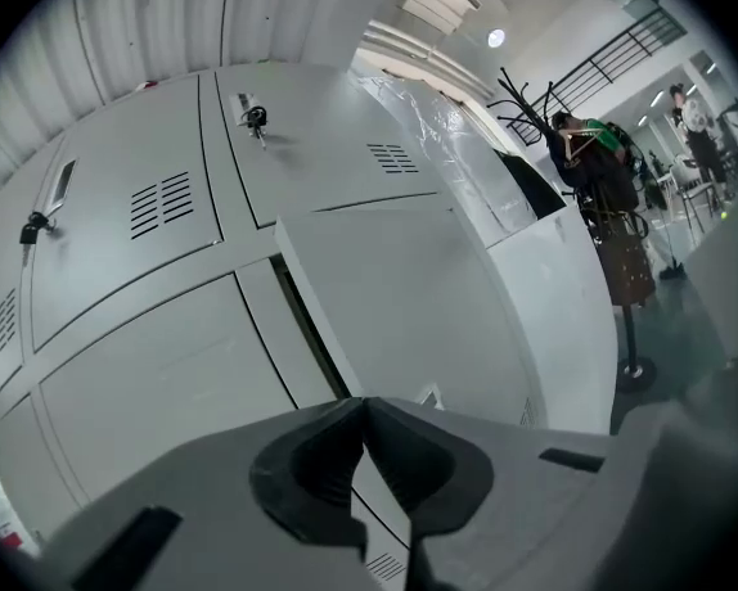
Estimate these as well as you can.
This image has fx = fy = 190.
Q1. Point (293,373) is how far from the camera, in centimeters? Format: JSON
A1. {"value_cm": 13.4}

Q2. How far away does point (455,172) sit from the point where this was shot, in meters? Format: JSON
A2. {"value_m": 0.419}

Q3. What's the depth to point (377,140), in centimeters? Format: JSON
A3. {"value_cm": 25.1}

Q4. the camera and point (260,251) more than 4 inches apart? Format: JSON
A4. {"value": true}

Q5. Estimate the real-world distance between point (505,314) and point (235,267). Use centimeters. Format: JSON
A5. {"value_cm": 33.6}

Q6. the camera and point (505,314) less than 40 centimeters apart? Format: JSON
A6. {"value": true}

